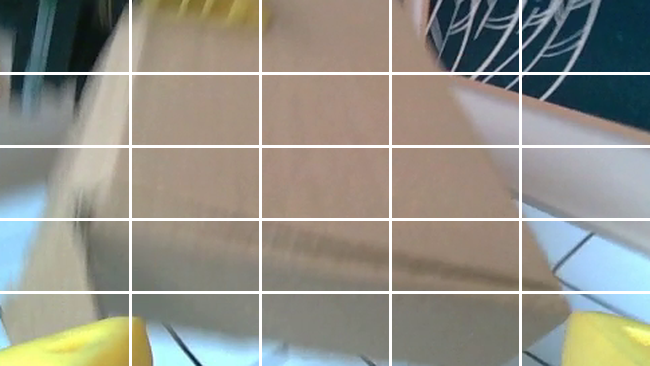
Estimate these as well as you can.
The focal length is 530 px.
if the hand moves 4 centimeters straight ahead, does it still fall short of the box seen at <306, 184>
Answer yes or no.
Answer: Yes.
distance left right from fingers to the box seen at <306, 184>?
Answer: Left by 1.4 centimeters.
